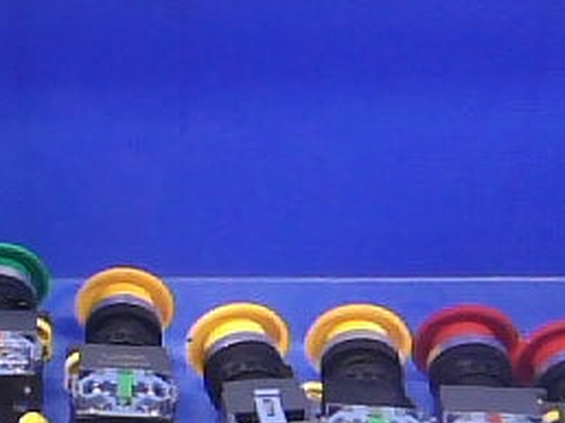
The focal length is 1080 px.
Question: Let me know the depth of the surface at (548, 185). In cm, please. Tell me briefly.
Answer: Depth: 46.1 cm.

Question: is the surface at (283, 417) nearer to camera compared to the surface at (206, 397)
Reply YES or NO.
Answer: YES

Question: How far from the camera would you say the surface at (114, 40) is, in cm? Tell me briefly.
Answer: 41.0 cm.

Question: Please identify which of the surface at (386, 266) and the surface at (108, 316) is nearest the camera. Answer in a sentence.
Answer: The surface at (108, 316) is nearer.

Question: How far back from the lens is the surface at (60, 316), in cm? Answer in a sentence.
Answer: It's about 43.2 cm away.

